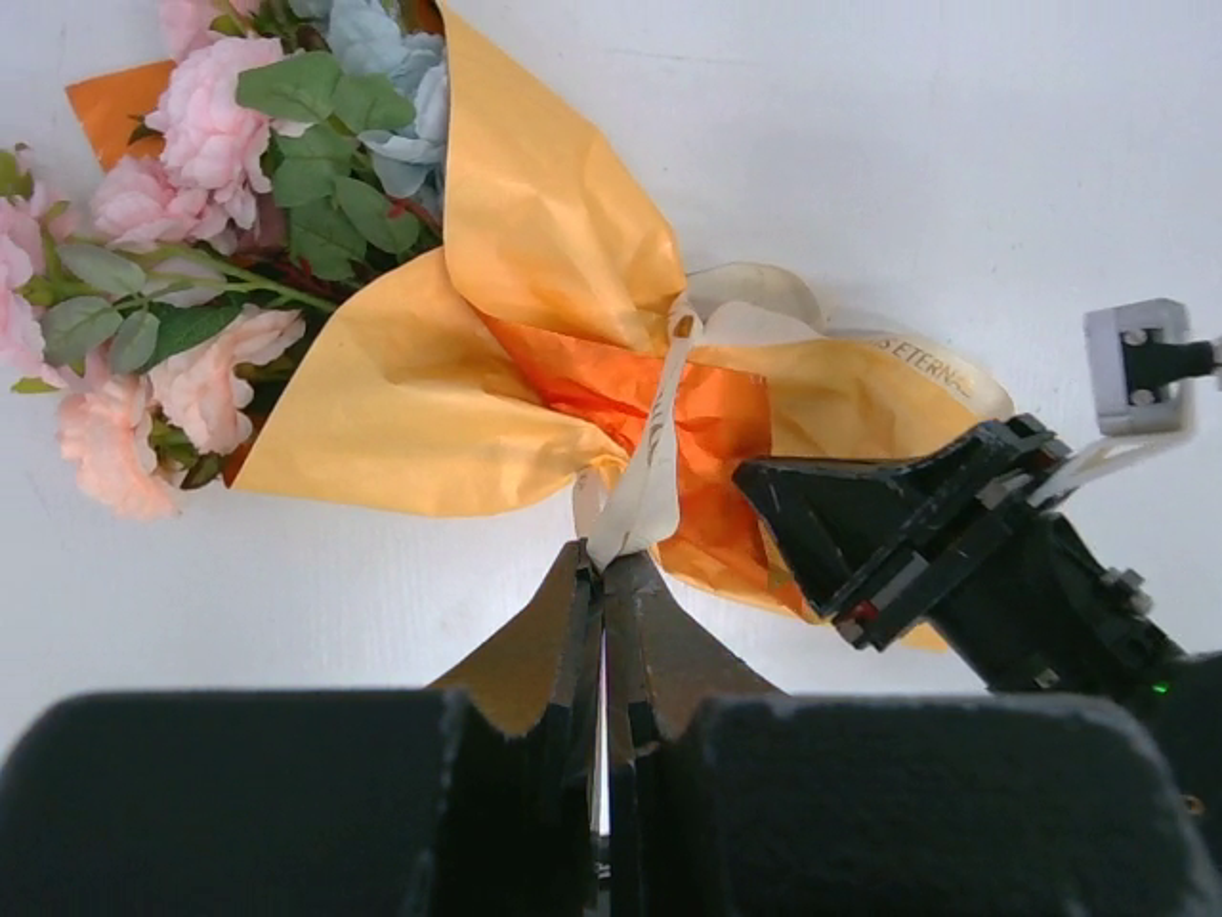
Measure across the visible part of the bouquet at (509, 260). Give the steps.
Physical size ~ 19.8 cm
Endpoints: (470, 515), (537, 81)
Apparent size = sqrt((537 - 470)**2 + (515 - 81)**2) = 439 px
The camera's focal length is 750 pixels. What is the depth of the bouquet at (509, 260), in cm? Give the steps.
Distance = focal length * physical size / apparent size = 750 * 19.8 / 439 = 33.8 cm
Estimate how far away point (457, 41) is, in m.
0.31
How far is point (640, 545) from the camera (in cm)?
13.6
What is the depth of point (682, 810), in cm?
3.9
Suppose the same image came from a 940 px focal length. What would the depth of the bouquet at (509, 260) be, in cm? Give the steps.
Distance = focal length * physical size / apparent size = 940 * 19.8 / 439 = 42.4 cm
